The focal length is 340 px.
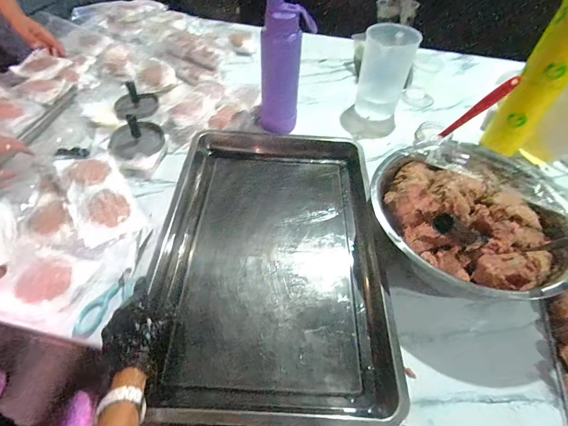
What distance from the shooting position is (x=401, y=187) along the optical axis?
0.656 metres

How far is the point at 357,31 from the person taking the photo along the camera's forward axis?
3.414 ft

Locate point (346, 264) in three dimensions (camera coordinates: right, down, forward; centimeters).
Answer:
(11.4, 9.3, 61.0)

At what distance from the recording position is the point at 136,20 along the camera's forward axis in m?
1.115

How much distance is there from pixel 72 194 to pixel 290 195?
428mm

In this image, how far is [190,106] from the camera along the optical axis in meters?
0.801

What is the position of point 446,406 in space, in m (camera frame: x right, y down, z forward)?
(0.229, 0.273, 0.473)

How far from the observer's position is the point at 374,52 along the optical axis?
824 mm

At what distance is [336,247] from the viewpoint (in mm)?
637

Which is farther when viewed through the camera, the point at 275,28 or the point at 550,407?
the point at 275,28

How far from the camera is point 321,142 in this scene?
0.782 m

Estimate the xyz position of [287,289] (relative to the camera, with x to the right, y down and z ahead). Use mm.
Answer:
(5, 131, 579)

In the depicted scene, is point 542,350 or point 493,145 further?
point 493,145

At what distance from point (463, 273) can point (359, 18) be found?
826 mm

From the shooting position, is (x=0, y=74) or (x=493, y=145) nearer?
(x=493, y=145)

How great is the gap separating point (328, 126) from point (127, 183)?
0.508 metres

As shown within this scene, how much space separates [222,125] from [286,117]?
0.156 metres

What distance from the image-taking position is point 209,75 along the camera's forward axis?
0.931 metres

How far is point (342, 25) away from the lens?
1079mm

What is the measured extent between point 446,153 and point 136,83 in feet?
2.558

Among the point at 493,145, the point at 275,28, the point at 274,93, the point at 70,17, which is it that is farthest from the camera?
the point at 70,17

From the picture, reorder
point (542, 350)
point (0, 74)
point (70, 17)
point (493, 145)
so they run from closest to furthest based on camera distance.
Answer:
point (542, 350)
point (493, 145)
point (0, 74)
point (70, 17)

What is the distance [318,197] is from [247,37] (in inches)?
25.52
